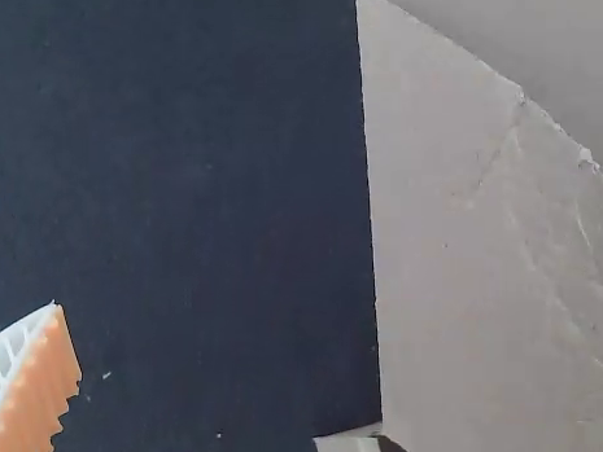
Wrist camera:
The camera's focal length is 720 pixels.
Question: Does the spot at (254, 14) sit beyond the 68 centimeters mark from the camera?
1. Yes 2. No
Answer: 2.

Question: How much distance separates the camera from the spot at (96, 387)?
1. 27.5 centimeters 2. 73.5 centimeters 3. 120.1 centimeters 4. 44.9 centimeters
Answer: 1.

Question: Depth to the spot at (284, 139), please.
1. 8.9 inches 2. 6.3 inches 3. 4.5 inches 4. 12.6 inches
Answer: 4.

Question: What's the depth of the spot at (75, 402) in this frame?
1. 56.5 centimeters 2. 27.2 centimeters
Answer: 2.

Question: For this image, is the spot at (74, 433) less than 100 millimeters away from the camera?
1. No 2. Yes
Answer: 1.

